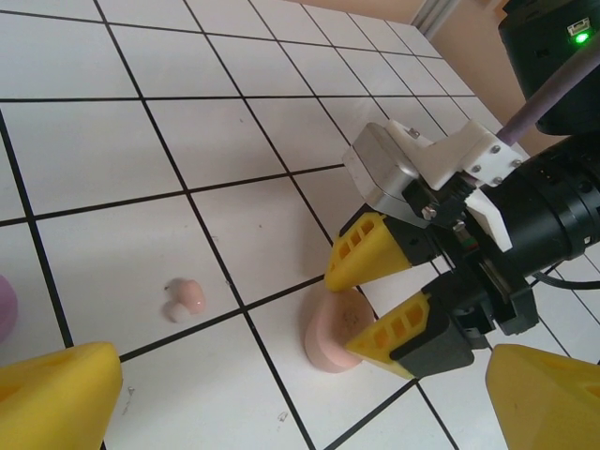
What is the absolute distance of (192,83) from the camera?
0.351 meters

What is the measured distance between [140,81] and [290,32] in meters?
0.249

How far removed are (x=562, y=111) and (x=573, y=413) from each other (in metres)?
0.160

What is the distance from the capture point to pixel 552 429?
6.6 cm

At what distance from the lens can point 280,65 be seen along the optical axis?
0.436 m

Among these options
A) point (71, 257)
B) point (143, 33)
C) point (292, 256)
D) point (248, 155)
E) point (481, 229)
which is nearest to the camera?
point (481, 229)

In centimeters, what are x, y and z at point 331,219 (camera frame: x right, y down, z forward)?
(3.0, -0.6, 33.2)

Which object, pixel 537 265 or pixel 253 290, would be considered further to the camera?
pixel 253 290

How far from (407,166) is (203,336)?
158mm

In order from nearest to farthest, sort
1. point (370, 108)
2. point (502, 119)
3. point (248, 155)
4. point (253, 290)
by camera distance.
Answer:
point (253, 290), point (248, 155), point (370, 108), point (502, 119)

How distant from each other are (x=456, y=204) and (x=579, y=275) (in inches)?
17.80

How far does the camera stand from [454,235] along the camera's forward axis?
0.192 meters

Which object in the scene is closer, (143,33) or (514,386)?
(514,386)

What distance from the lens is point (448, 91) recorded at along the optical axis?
622mm

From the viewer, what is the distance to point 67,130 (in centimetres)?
26.5

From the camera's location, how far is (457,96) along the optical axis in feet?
2.064

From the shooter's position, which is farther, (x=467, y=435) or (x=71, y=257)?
(x=467, y=435)

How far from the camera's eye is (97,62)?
1.028 ft

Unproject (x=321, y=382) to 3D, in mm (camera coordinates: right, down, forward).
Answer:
(15, 103, 246)

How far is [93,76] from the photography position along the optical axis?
30.2 centimetres

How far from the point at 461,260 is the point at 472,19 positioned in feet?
2.323

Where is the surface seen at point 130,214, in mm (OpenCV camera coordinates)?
(-114, -9, 251)
